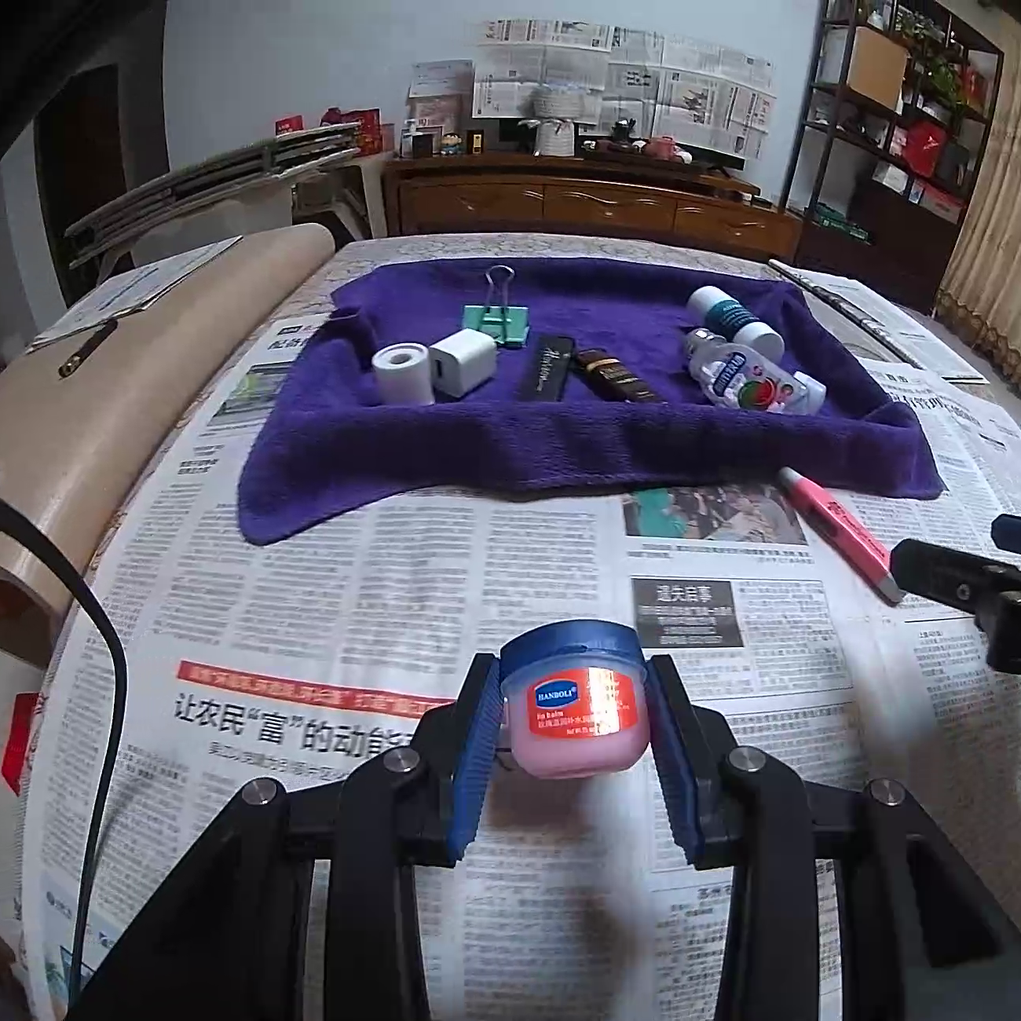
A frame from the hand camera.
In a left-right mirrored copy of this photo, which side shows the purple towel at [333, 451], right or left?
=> right
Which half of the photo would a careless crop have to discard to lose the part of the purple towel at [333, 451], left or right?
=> left
